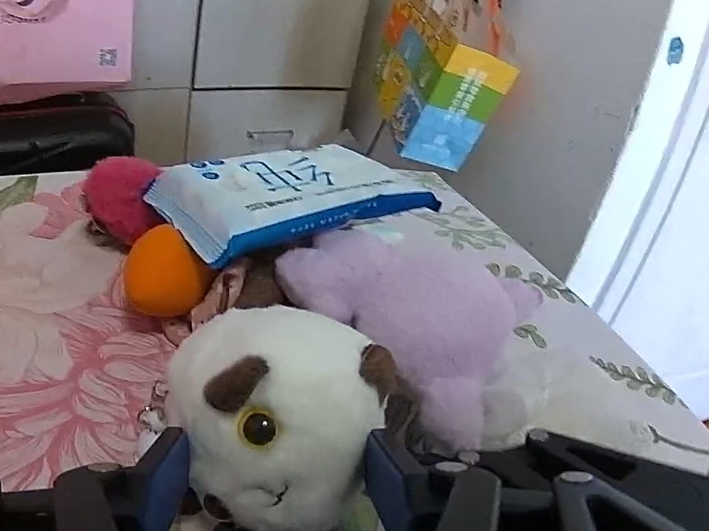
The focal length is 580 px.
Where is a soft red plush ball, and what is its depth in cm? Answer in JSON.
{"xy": [117, 184], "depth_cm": 27.6}
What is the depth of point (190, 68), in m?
0.97
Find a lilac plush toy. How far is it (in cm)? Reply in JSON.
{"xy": [439, 313], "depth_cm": 21.0}
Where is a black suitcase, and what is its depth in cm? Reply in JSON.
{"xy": [62, 132], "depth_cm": 74.7}
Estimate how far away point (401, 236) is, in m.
0.26
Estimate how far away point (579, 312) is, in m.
0.33
